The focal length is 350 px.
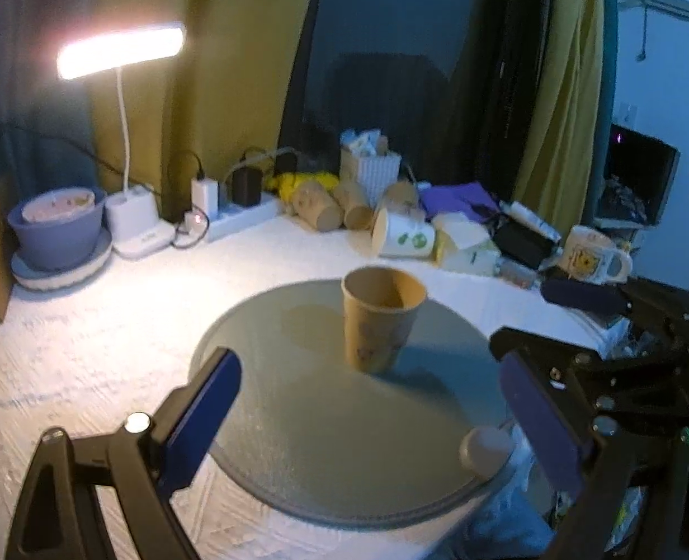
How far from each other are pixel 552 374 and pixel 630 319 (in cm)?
8.9

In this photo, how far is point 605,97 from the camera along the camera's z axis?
2.747 ft

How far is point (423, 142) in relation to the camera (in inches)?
43.19

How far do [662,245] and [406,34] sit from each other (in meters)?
1.75

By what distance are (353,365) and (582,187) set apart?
1.16m

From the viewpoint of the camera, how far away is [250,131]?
54.9 centimetres

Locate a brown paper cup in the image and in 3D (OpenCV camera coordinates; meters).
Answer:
(380,320), at (0.028, 0.032, 0.269)

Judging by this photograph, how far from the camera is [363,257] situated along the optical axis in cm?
52.7

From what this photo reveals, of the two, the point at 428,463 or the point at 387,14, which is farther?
the point at 387,14

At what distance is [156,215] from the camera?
1.614 ft

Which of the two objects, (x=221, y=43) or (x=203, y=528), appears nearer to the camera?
(x=203, y=528)

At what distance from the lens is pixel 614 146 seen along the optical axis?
1333 mm

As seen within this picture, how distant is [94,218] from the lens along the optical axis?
0.36 meters

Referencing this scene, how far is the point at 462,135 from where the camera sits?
3.816 ft

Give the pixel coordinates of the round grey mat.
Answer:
[315,431]

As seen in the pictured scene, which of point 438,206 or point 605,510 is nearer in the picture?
point 605,510

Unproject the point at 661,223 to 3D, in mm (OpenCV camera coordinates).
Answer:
(1728, -283, 1259)

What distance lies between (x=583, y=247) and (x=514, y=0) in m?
0.99

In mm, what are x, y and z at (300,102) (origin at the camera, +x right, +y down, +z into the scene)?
(-94, -358, 627)
